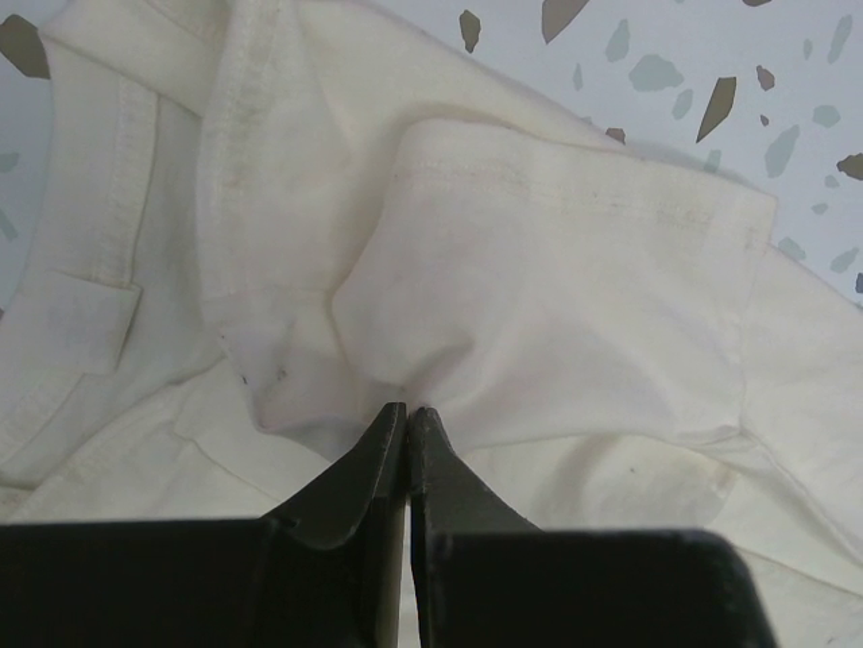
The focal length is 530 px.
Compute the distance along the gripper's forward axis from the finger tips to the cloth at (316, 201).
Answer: Along where the gripper points, the separation between its tips and the cloth at (316, 201) is 0.070 m.
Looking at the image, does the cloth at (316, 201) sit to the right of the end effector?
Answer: No
